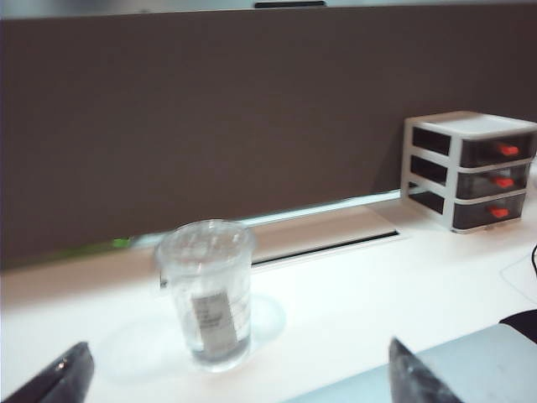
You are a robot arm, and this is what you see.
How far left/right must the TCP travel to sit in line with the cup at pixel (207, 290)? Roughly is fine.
5 centimeters to the left

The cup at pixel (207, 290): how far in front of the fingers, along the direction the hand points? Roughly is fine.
approximately 19 centimeters

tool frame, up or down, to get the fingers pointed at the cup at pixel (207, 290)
down

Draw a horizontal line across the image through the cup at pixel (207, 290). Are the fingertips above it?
no

